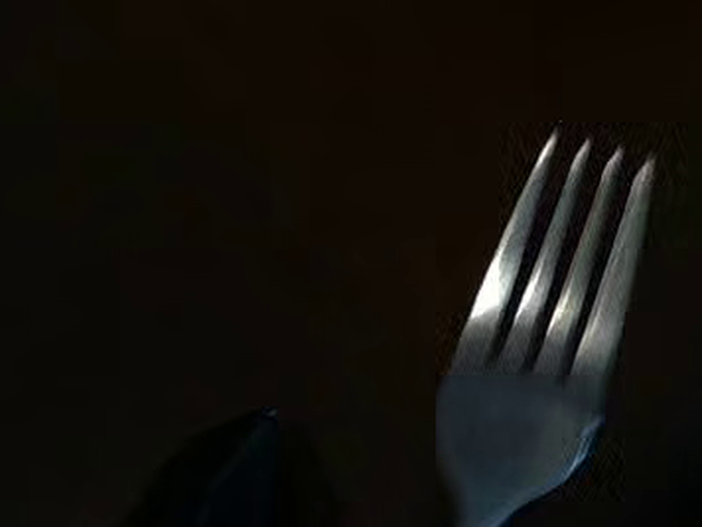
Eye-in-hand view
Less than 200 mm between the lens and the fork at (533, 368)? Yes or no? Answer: Yes.
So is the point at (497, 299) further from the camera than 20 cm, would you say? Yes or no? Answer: No.
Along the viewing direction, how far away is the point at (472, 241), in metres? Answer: Roughly 0.125 m.
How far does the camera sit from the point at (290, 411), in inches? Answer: Roughly 4.6 in.
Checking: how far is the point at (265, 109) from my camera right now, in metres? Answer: Roughly 0.142 m.
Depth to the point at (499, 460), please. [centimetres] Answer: Roughly 10.7 cm.
